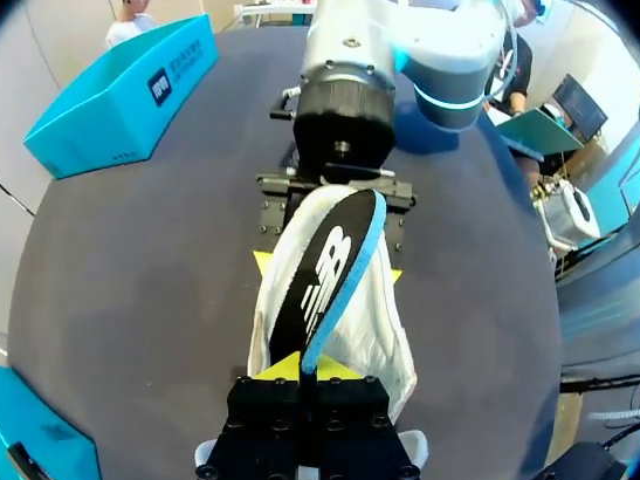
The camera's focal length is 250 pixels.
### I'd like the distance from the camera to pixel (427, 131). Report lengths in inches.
14.0

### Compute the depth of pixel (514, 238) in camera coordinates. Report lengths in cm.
28.1

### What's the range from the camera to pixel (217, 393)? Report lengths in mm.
182

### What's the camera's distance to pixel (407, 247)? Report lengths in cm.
26.0

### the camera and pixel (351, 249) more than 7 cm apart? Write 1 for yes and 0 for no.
1

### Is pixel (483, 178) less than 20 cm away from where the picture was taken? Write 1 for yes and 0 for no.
0

